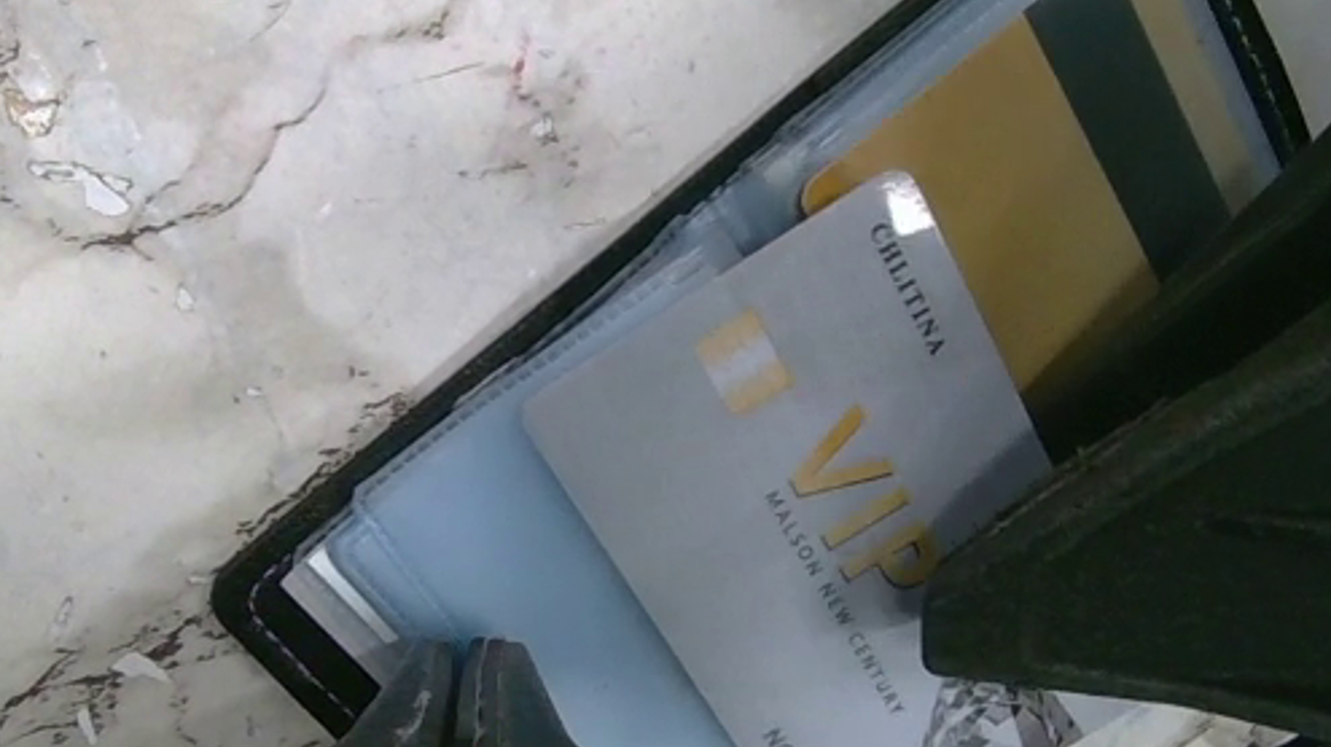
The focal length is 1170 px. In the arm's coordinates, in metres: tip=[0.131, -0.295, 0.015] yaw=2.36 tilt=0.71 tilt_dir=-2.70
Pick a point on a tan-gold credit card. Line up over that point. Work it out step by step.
Tan-gold credit card: pixel (1074, 154)
Spot straight below the gripper: (458, 650)
Gap right in the picture ≈ 0.081 m
Gap up in the picture ≈ 0.065 m
Picture right, in the arm's axes = (cos(yaw), sin(yaw)) = (cos(2.36), sin(2.36)) = (-0.710, 0.704)
Picture up, in the arm's axes = (-sin(yaw), cos(yaw)) = (-0.704, -0.710)
Move = gap right × picture right + gap up × picture up = 0.081 × (-0.710, 0.704) + 0.065 × (-0.704, -0.710) = (-0.103, 0.011) m
Goal = tip + move = (0.131, -0.295) + (-0.103, 0.011) = (0.028, -0.284) m
Distance to move = √((-0.103)² + 0.011²) = 0.104 m
Lined up before moving (within 0.02 m)? 0.104 ≥ 0.02, so no
